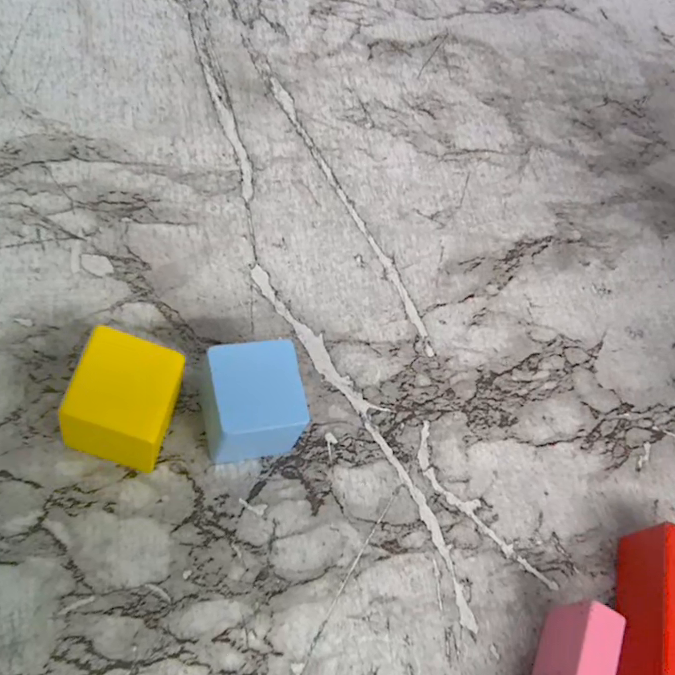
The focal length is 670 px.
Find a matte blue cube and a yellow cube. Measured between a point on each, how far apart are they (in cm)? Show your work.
Matte blue cube: pixel (250, 387), depth ≈ 21.5 cm
Yellow cube: pixel (123, 392), depth ≈ 20.2 cm
Gap in the image plane ≈ 3.6 cm
Depth gap = 21.5 - 20.2 = 1.3 cm
Distance = √(gap in the image plane² + depth gap²) = √(3.6² + 1.3²) = 3.8 cm
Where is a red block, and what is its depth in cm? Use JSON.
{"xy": [670, 571], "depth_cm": 24.1}
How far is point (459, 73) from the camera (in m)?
0.347
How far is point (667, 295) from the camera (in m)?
0.335
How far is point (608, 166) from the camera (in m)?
0.357
